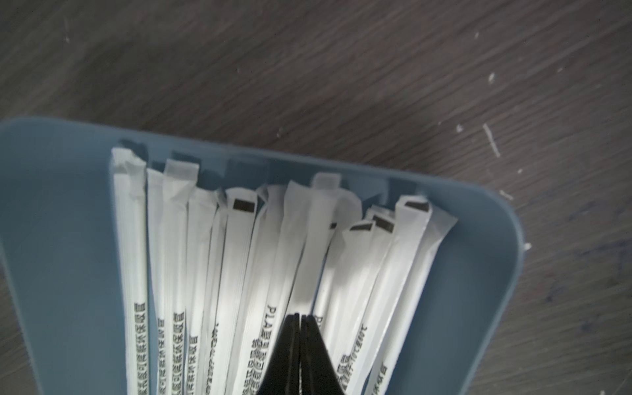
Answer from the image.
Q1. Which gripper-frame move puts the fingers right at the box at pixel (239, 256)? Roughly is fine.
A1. Left by 33 mm; up by 17 mm; forward by 20 mm.

